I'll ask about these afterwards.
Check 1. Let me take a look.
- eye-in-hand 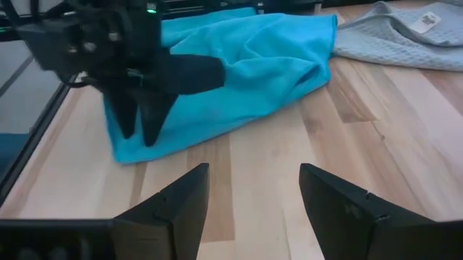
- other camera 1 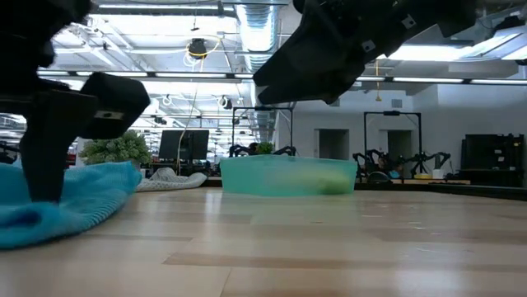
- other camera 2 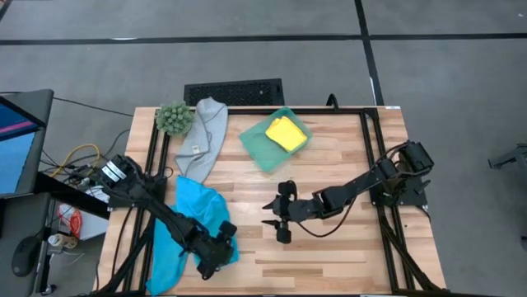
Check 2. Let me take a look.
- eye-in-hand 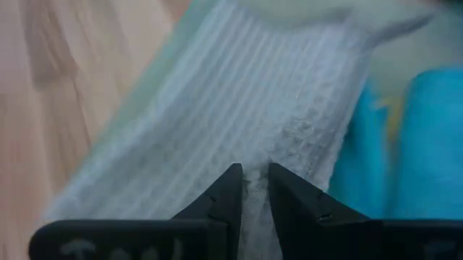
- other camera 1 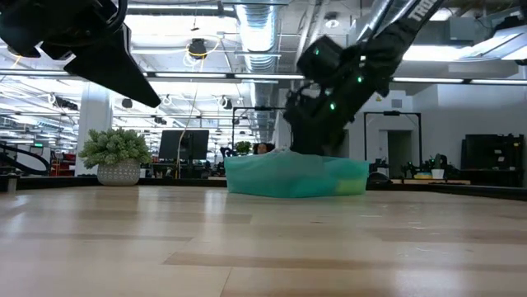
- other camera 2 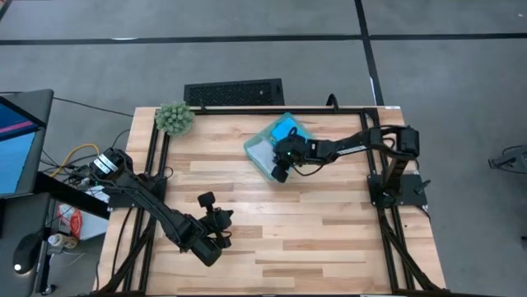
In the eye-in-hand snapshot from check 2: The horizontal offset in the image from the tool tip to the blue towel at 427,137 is 3.5 inches right.
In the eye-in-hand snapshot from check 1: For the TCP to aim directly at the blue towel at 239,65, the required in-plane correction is 0.1 inches left and 1.2 inches up.
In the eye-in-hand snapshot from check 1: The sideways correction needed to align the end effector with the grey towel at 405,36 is 9.9 inches right.
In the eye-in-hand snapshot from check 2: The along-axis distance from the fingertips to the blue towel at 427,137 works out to 0.6 inches.
